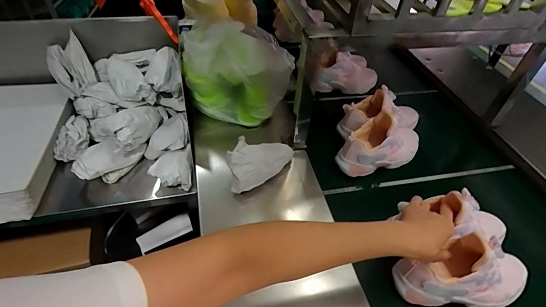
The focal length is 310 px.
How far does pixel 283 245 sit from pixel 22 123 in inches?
30.16

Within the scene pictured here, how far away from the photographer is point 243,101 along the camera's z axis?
0.73 meters

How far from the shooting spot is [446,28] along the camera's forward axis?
0.56m

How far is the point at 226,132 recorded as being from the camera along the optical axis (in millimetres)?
767

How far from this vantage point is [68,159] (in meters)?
0.68

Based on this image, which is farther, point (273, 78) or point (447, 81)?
point (447, 81)

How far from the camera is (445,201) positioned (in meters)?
0.52

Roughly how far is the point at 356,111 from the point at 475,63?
70.6 centimetres

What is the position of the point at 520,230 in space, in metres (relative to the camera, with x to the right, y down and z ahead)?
(0.578, 0.181, 0.726)

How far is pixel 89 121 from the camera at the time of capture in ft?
2.43

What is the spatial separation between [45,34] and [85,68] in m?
0.11

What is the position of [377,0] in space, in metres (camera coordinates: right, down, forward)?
(0.202, -0.295, 0.599)

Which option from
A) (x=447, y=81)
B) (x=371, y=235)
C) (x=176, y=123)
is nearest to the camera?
(x=371, y=235)

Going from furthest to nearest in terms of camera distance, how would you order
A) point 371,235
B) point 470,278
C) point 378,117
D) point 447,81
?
1. point 447,81
2. point 378,117
3. point 470,278
4. point 371,235

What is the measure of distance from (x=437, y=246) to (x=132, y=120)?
59.3 centimetres

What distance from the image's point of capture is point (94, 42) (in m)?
0.83

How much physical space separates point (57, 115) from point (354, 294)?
775 millimetres

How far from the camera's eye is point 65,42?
0.80 meters

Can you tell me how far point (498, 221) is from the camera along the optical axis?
1.875 feet

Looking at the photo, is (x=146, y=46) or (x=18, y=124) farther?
(x=146, y=46)

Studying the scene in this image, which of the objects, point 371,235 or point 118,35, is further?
point 118,35

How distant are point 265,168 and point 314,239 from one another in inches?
9.89

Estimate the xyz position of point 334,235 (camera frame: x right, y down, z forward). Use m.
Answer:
(0.070, 0.094, 0.358)
